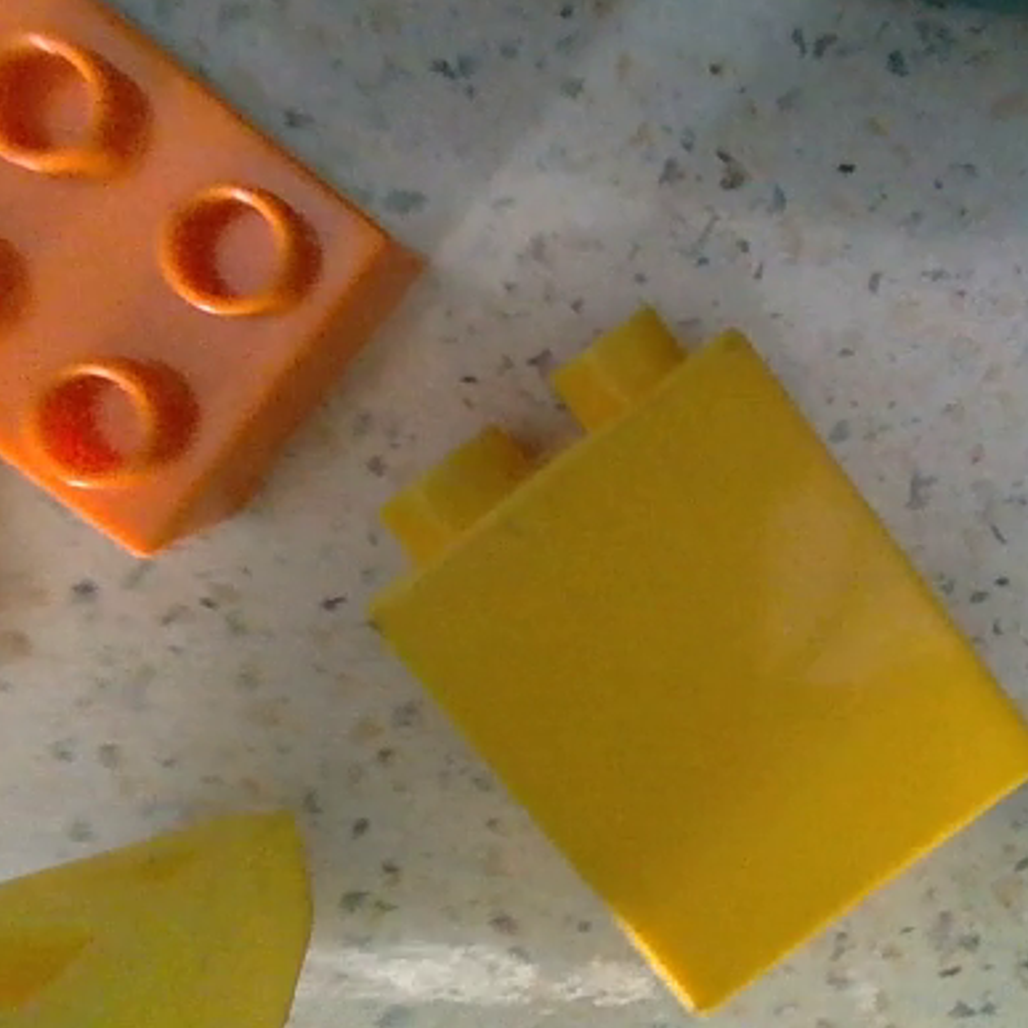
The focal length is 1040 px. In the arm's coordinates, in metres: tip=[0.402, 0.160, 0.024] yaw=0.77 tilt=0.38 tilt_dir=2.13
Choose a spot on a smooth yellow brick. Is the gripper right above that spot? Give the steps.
Smooth yellow brick: at (697, 654)
Spot straight below the gripper: (675, 861)
Error right in the image ≈ 0.000 m
Error up in the image ≈ 0.024 m
Image right, in the arm's axes = (cos(yaw), sin(yaw)) = (cos(0.77), sin(0.77)) = (0.718, 0.696)
Image up, in the arm's axes = (-sin(yaw), cos(yaw)) = (-0.696, 0.718)
Move = error right · image right + error up · image up = 0.000 · (0.718, 0.696) + 0.024 · (-0.696, 0.718) = (-0.017, 0.017) m
Goal = tip + move = (0.402, 0.160) + (-0.017, 0.017) = (0.385, 0.177) m
Distance to move = √((-0.017)² + 0.017²) = 0.024 m
Lined up (within 0.02 m)? 0.024 ≥ 0.02, so no
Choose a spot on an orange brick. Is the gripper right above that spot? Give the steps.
Orange brick: at (59, 176)
Spot straight below the gripper: (675, 861)
Error right in the image ≈ -0.045 m
Error up in the image ≈ 0.058 m
Image right, in the arm's axes = (cos(yaw), sin(yaw)) = (cos(0.77), sin(0.77)) = (0.718, 0.696)
Image up, in the arm's axes = (-sin(yaw), cos(yaw)) = (-0.696, 0.718)
Move = error right · image right + error up · image up = -0.045 · (0.718, 0.696) + 0.058 · (-0.696, 0.718) = (-0.073, 0.010) m
Goal = tip + move = (0.402, 0.160) + (-0.073, 0.010) = (0.329, 0.170) m
Distance to move = √((-0.073)² + 0.010²) = 0.074 m
Lined up (within 0.02 m)? 0.074 ≥ 0.02, so no
